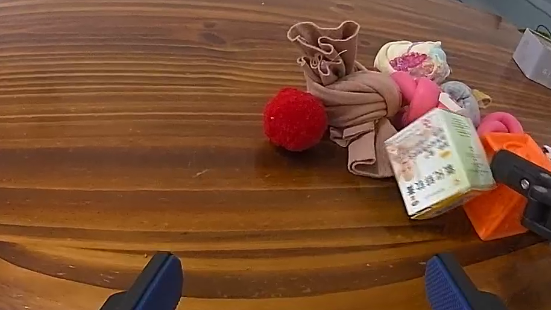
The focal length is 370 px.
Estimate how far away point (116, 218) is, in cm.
17.8
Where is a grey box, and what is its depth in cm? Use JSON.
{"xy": [543, 59], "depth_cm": 45.8}
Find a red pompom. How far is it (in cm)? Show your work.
Pixel: (295, 116)
Endpoints: (265, 105), (323, 134)
Apparent span = sqrt((323 - 265)**2 + (134 - 105)**2) = 65 px
Physical span ~ 4.1 cm
Distance from the camera = focal length * physical span / apparent span = 370 * 4.1 / 65 = 23.3 cm
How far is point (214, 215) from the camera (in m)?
0.196
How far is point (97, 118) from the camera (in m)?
0.228
